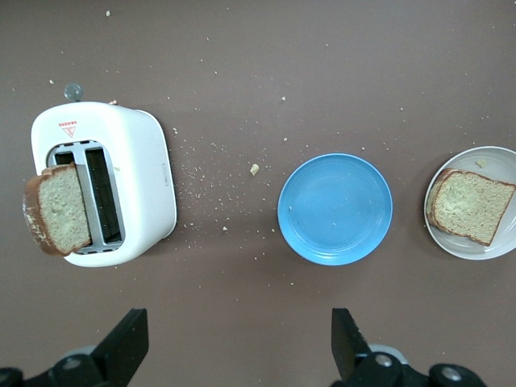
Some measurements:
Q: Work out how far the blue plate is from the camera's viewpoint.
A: 553 millimeters
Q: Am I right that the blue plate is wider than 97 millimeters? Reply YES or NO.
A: YES
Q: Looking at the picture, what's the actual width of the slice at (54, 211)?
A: 74 millimeters
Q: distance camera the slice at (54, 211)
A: 361 millimeters
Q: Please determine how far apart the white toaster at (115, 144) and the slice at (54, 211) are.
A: 107 millimeters
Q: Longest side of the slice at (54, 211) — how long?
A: 105 millimeters
